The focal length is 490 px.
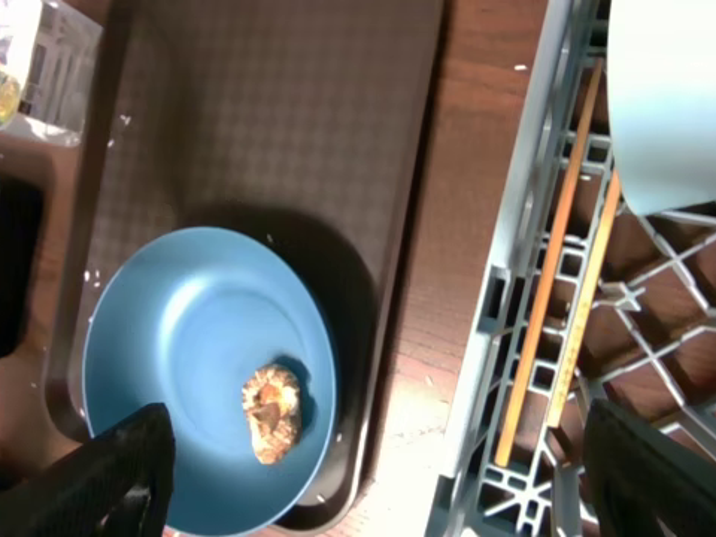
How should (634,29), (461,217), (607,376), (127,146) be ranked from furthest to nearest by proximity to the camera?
(127,146)
(461,217)
(607,376)
(634,29)

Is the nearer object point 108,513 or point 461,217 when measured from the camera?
point 108,513

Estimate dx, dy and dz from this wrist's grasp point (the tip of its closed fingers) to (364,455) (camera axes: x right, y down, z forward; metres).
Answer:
(0.000, 0.092, 0.233)

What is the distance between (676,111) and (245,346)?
0.300 m

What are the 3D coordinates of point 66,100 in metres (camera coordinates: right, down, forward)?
(-0.243, -0.141, 0.414)

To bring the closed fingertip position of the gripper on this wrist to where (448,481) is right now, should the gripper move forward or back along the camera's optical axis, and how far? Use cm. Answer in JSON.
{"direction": "forward", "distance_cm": 12.3}

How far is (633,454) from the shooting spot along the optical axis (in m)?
0.072

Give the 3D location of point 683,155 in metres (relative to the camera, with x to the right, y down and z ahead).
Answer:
(0.119, -0.041, 0.169)

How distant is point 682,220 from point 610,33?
0.451 feet

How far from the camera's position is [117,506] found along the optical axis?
8.4 cm

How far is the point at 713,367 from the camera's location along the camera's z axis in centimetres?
25.3

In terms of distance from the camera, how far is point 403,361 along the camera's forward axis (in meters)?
0.322

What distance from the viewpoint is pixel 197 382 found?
37.5 centimetres

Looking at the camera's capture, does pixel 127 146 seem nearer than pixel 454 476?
No

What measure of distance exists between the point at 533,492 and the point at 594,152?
7.79 inches

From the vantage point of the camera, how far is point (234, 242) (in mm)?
330

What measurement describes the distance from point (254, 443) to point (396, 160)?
21.4 cm

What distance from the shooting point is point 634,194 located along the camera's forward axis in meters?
0.189

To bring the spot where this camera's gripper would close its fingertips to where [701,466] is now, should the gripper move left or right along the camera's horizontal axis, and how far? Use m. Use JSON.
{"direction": "right", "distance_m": 0.042}

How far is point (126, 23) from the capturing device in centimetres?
43.1

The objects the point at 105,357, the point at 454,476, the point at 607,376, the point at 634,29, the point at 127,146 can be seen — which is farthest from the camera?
the point at 127,146

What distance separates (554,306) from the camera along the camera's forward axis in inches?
10.86

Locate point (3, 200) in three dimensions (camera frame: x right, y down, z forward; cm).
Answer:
(-30.3, -5.8, 42.7)

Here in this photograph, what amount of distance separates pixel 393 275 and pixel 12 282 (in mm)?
357

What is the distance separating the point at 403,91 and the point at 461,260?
12.2cm

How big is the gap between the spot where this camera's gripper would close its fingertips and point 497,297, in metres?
0.140

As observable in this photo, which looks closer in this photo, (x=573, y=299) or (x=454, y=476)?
(x=454, y=476)
